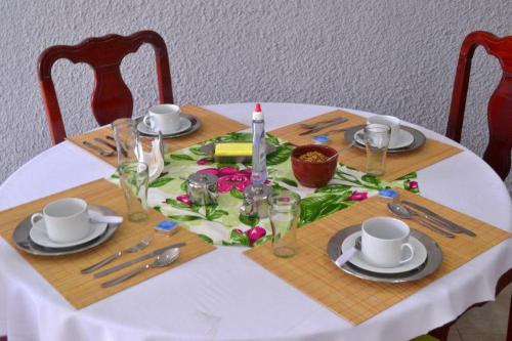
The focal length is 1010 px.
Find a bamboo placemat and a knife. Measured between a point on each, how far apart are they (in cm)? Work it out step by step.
Bamboo placemat: at (356, 289), depth ≈ 183.1 cm
Knife: at (137, 260), depth ≈ 191.9 cm
Gap in the image plane ≈ 41.0 cm
Depth gap = 191.9 − 183.1 = 8.8 cm
Total distance = √(gap in the image plane² + depth gap²) = √(41.0² + 8.8²) = 41.9 cm
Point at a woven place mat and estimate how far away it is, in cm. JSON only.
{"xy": [360, 155], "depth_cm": 237.1}
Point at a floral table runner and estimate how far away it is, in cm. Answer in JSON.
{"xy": [240, 178], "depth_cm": 225.5}
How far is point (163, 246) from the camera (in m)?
1.971
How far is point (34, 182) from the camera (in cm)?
226.5
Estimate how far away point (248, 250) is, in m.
1.959
